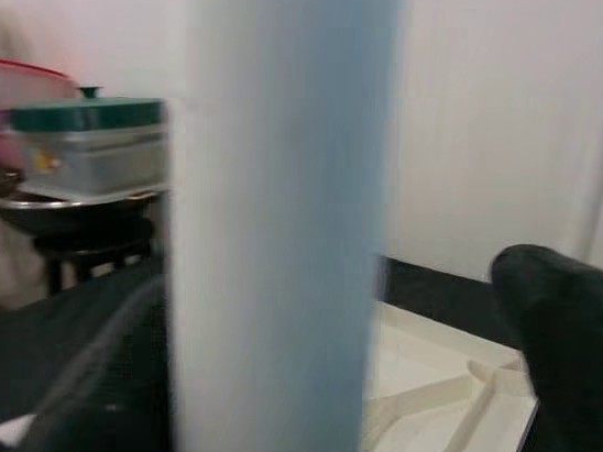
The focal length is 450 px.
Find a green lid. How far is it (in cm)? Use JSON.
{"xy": [86, 113], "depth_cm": 84.0}
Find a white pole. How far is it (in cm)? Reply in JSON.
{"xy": [278, 110], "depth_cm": 5.6}
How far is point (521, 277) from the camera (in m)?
0.087
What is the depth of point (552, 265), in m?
0.083
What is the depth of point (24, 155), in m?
0.933
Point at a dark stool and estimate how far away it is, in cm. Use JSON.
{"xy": [86, 251], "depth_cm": 95.5}
